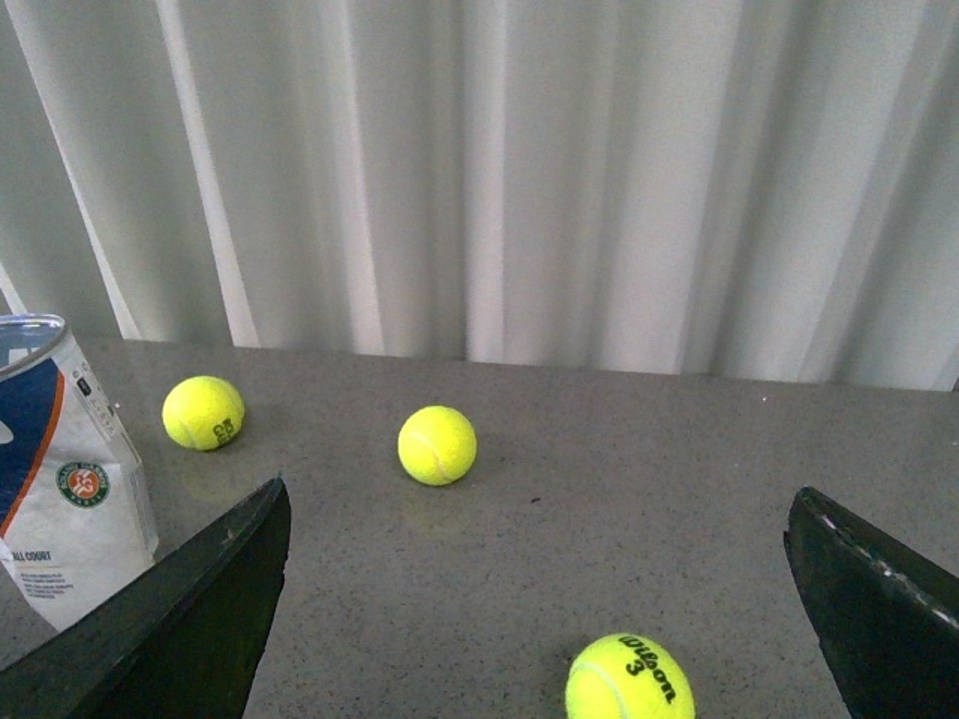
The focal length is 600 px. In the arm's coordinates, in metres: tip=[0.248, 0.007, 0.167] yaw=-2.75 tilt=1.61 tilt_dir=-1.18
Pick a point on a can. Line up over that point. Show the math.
Can: pixel (78, 531)
Going straight down, the gripper lands: below the image
Error right in the image ≈ -0.235 m
Error up in the image ≈ 0.170 m
Image right, in the arm's axes = (cos(yaw), sin(yaw)) = (cos(-2.75), sin(-2.75)) = (-0.924, -0.382)
Image up, in the arm's axes = (-sin(yaw), cos(yaw)) = (0.382, -0.924)
Move = error right * image right + error up * image up = -0.235 * (-0.924, -0.382) + 0.170 * (0.382, -0.924) = (0.282, -0.067) m
Goal = tip + move = (0.248, 0.007) + (0.282, -0.067) = (0.530, -0.060) m
Length of the move = sqrt(0.282^2 + (-0.067)^2) = 0.290 m
Lined up before the move (within 0.02 m)? 0.290 >= 0.02, so no
